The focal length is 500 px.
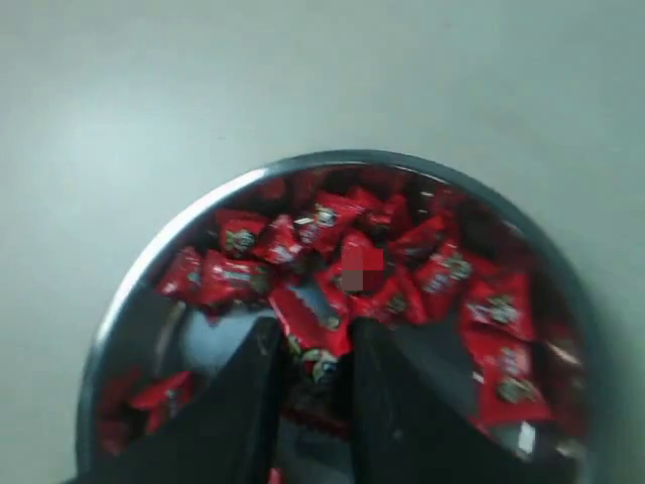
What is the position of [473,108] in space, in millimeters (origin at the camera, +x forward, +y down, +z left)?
(289, -65, -88)

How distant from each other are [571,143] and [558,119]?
0.02m

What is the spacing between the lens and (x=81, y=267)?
0.30m

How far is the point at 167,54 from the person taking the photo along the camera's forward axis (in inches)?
13.23

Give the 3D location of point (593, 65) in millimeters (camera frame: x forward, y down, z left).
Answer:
(284, -88, -154)

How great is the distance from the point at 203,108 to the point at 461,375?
0.22 meters

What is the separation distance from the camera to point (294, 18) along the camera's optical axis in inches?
12.90

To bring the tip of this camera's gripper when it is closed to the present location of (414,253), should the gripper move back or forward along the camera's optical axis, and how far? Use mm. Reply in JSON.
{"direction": "forward", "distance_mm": 127}

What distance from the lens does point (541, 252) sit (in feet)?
0.73

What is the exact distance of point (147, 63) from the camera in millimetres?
337

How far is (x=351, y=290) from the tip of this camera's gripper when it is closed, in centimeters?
13.6

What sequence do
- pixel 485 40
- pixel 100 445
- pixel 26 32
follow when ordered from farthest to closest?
pixel 26 32
pixel 485 40
pixel 100 445

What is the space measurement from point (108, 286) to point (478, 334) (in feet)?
0.69

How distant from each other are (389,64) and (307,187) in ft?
0.33

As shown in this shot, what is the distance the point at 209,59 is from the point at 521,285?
236mm

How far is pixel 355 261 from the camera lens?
25.4 centimetres

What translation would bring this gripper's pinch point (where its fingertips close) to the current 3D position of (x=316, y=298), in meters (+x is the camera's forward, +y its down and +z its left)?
(0.148, 0.010, 0.002)

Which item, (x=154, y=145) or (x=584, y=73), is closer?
(x=584, y=73)

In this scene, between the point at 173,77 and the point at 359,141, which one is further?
the point at 173,77

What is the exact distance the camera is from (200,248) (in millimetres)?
264

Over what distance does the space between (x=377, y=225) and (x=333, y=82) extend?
0.10 meters

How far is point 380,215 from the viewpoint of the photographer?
0.843ft

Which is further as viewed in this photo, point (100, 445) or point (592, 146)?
point (592, 146)

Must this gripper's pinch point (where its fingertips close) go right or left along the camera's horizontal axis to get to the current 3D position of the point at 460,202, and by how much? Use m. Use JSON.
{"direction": "right", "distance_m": 0.068}

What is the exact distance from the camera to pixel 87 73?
34.2 centimetres

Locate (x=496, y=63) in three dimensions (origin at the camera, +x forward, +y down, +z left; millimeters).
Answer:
(294, -93, -103)

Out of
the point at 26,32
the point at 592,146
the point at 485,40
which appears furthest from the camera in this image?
the point at 26,32
